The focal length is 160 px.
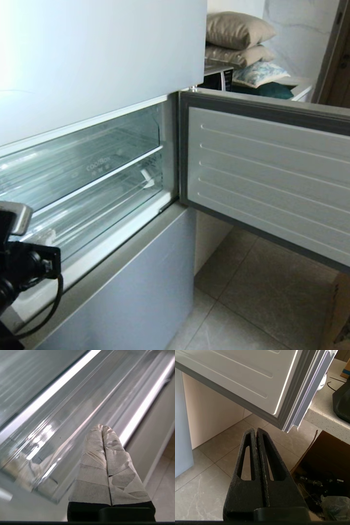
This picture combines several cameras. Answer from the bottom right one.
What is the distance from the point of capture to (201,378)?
1.649ft

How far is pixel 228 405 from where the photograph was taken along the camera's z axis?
126.6 centimetres

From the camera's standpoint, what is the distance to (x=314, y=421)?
47.6 cm

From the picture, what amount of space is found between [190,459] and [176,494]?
0.815 feet

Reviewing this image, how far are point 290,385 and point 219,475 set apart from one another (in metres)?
0.949

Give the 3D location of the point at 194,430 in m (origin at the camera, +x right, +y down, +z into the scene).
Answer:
(-0.484, -0.051, 1.066)

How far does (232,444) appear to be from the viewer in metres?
1.375

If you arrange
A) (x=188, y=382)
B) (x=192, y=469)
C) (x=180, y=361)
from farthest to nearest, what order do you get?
1. (x=192, y=469)
2. (x=188, y=382)
3. (x=180, y=361)

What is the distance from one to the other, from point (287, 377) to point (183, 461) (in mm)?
935

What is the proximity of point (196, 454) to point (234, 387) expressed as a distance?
3.096 ft

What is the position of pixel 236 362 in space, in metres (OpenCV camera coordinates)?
(-0.069, -0.199, 0.409)

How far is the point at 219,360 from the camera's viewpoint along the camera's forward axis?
0.432m

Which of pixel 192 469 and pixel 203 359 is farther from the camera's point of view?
pixel 192 469

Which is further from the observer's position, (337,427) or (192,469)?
(192,469)

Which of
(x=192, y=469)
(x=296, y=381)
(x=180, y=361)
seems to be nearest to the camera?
(x=296, y=381)

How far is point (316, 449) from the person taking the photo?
53.50 inches

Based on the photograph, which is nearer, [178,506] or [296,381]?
[296,381]

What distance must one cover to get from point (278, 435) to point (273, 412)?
1.124 metres

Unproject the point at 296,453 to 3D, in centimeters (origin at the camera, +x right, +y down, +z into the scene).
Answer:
(30.0, 14.6, 142.7)

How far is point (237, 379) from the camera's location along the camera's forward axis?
433 millimetres

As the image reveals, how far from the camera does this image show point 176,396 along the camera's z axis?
0.720m

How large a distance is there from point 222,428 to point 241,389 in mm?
969

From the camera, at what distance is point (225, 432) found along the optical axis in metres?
1.452
